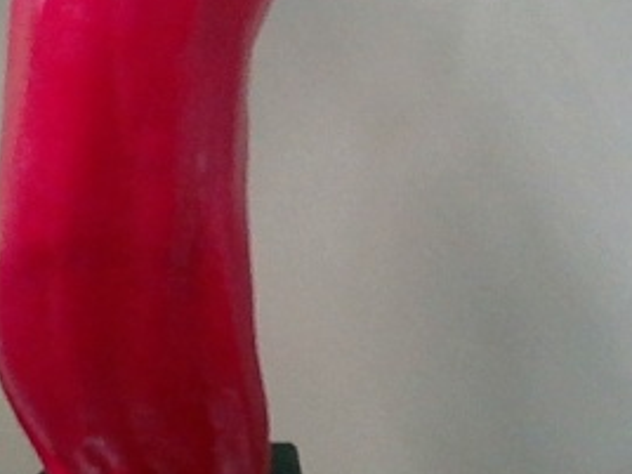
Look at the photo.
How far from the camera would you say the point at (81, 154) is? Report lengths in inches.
3.9 inches.
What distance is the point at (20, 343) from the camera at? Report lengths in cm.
10.6 centimeters.
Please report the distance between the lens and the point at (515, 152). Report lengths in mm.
286 millimeters.
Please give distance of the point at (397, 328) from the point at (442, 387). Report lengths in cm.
2.4 centimeters.
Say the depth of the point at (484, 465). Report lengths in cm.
31.5 centimeters.
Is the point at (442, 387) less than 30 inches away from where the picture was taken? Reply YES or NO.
YES.
